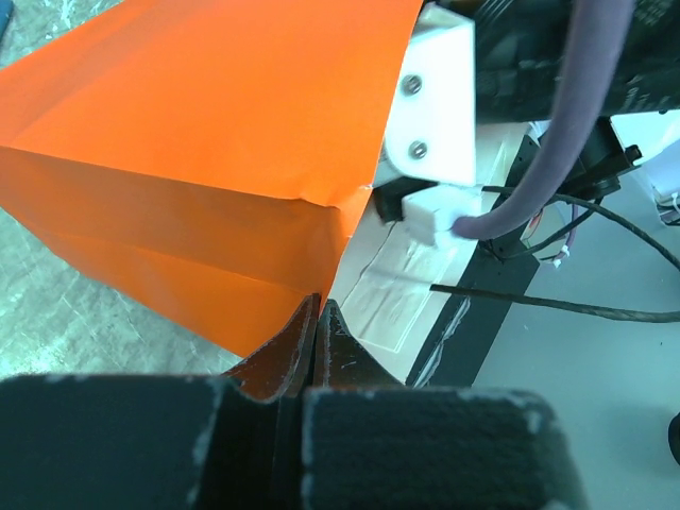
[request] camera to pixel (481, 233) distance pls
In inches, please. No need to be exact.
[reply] about 4 inches
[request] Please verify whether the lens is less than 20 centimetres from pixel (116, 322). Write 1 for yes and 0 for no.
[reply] 0
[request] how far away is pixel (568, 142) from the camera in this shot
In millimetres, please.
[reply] about 77 millimetres
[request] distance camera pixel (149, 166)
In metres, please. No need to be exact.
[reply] about 0.13 metres
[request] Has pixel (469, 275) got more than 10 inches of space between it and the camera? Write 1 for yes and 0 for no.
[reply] 1
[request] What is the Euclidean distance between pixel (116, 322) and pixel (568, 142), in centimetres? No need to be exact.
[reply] about 31 centimetres
